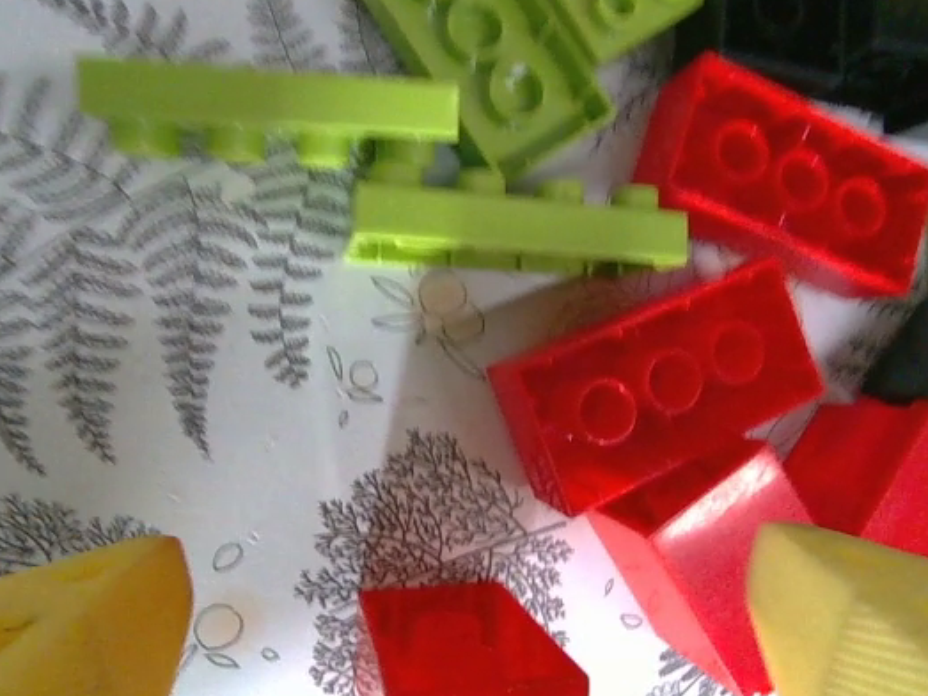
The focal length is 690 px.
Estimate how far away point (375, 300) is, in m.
0.149
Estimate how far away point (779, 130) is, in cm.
15.3
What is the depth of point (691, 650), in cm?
14.2
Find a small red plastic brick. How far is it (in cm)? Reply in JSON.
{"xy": [472, 672], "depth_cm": 11.1}
